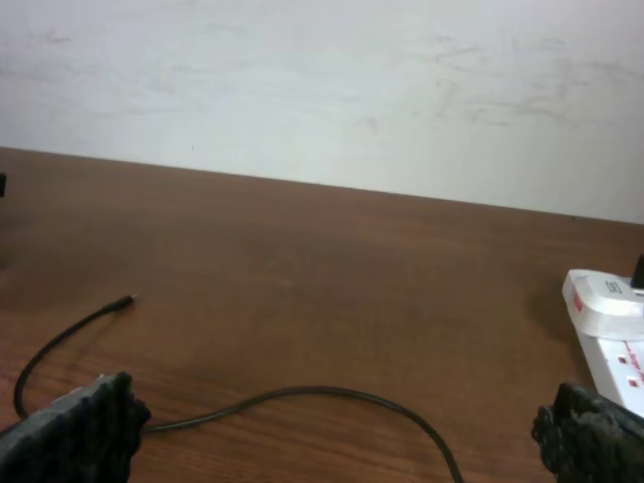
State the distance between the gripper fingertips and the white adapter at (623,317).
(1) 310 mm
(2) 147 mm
(1)
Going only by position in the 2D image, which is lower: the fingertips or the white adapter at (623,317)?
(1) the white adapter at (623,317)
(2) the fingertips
(2)
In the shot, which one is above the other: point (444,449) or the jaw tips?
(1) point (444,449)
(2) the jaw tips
(2)
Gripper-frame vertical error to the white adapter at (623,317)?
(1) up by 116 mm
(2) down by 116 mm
(2)
